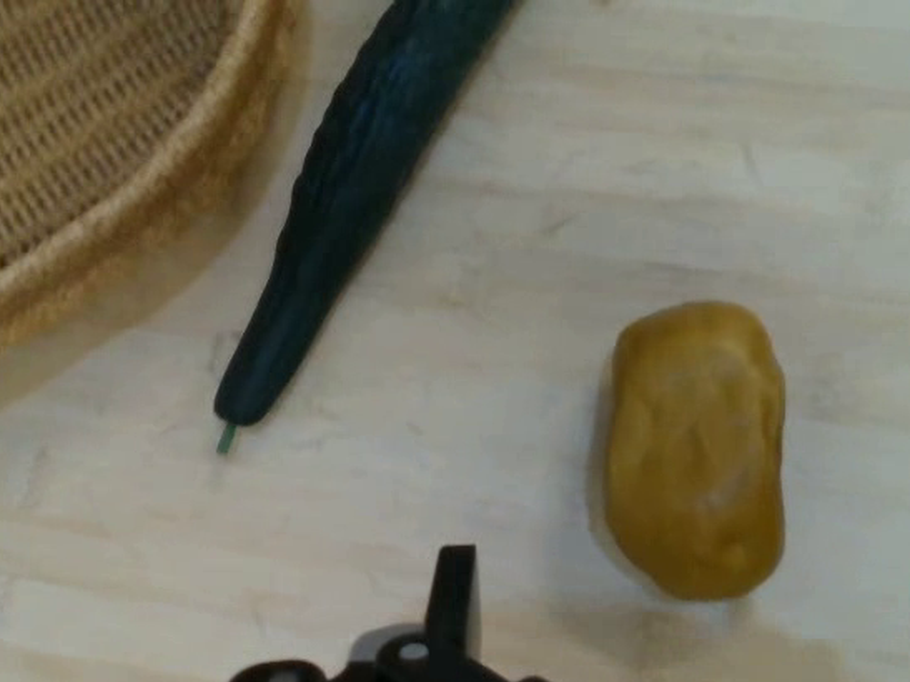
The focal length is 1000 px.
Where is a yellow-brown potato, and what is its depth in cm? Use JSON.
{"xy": [699, 395], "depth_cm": 30.1}
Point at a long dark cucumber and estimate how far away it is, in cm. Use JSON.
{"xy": [403, 82], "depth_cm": 34.9}
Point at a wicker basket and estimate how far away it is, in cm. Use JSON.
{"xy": [122, 108], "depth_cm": 38.9}
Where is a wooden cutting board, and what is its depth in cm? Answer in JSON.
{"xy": [820, 165], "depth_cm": 35.9}
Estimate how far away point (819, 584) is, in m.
0.335
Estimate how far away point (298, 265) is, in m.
0.352
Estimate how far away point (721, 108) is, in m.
0.368
